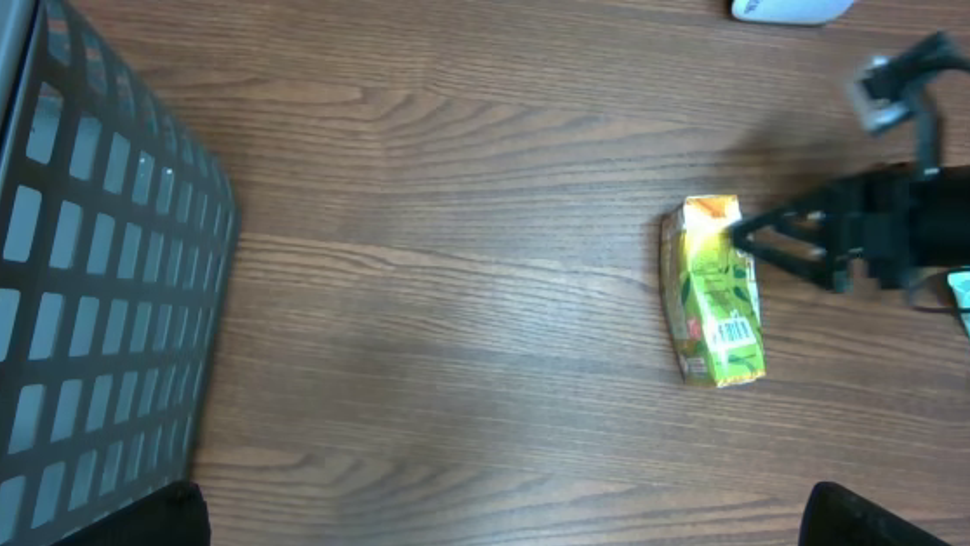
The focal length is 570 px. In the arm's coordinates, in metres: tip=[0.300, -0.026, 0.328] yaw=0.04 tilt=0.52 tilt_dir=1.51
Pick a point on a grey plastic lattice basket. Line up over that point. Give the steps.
Grey plastic lattice basket: at (87, 218)
Going straight down, the gripper lands at: (468, 386)
Gap right in the picture ≈ -0.159 m
Gap up in the picture ≈ 0.080 m
Picture right, in the arm's axes = (cos(yaw), sin(yaw)) = (cos(0.04), sin(0.04)) = (0.999, 0.040)
Picture up, in the arm's axes = (-sin(yaw), cos(yaw)) = (-0.040, 0.999)
Move = gap right · picture right + gap up · picture up = -0.159 · (0.999, 0.040) + 0.080 · (-0.040, 0.999) = (-0.162, 0.074) m
New position = tip + move = (0.300, -0.026) + (-0.162, 0.074) = (0.138, 0.048) m
Length of the move = √((-0.162)² + 0.074²) = 0.178 m
Lined up before moving (within 0.02 m)? 0.178 ≥ 0.02, so no
